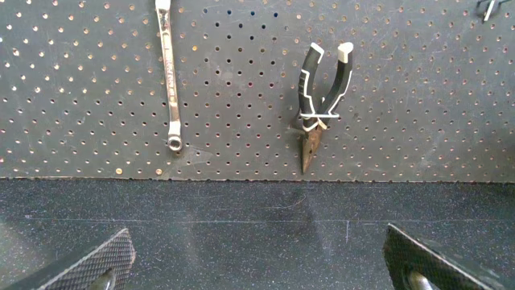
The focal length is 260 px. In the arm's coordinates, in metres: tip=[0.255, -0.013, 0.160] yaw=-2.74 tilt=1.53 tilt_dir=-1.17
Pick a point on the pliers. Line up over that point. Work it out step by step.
Pliers: pixel (310, 105)
Where the gripper would land: below the picture
Error right in the picture ≈ 0.052 m
Error up in the picture ≈ 0.208 m
Picture right, in the arm's axes = (cos(yaw), sin(yaw)) = (cos(-2.74), sin(-2.74)) = (-0.920, -0.391)
Picture up, in the arm's axes = (-sin(yaw), cos(yaw)) = (0.391, -0.920)
Move = error right × picture right + error up × picture up = 0.052 × (-0.920, -0.391) + 0.208 × (0.391, -0.920) = (0.033, -0.212) m
New position = tip + move = (0.255, -0.013) + (0.033, -0.212) = (0.288, -0.225) m
Length of the move = √(0.033² + (-0.212)²) = 0.215 m
Lined up before moving (within 0.02 m)? 0.215 ≥ 0.02, so no
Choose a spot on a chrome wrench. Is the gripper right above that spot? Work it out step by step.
Chrome wrench: pixel (165, 47)
Where the gripper would land: below the picture
Error right in the picture ≈ -0.112 m
Error up in the picture ≈ 0.225 m
Picture right, in the arm's axes = (cos(yaw), sin(yaw)) = (cos(-2.74), sin(-2.74)) = (-0.920, -0.391)
Picture up, in the arm's axes = (-sin(yaw), cos(yaw)) = (0.391, -0.920)
Move = error right × picture right + error up × picture up = -0.112 × (-0.920, -0.391) + 0.225 × (0.391, -0.920) = (0.191, -0.163) m
New position = tip + move = (0.255, -0.013) + (0.191, -0.163) = (0.446, -0.176) m
Length of the move = √(0.191² + (-0.163)²) = 0.251 m
Lined up (within 0.02 m)? 0.251 ≥ 0.02, so no
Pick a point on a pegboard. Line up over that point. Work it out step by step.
Pegboard: pixel (422, 128)
Where the gripper would land: below the picture
Error right in the picture ≈ 0.216 m
Error up in the picture ≈ 0.261 m
Picture right, in the arm's axes = (cos(yaw), sin(yaw)) = (cos(-2.74), sin(-2.74)) = (-0.920, -0.391)
Picture up, in the arm's axes = (-sin(yaw), cos(yaw)) = (0.391, -0.920)
Move = error right × picture right + error up × picture up = 0.216 × (-0.920, -0.391) + 0.261 × (0.391, -0.920) = (-0.097, -0.325) m
New position = tip + move = (0.255, -0.013) + (-0.097, -0.325) = (0.158, -0.338) m
Length of the move = √((-0.097)² + (-0.325)²) = 0.339 m
Lined up before moving (within 0.02 m)? 0.339 ≥ 0.02, so no
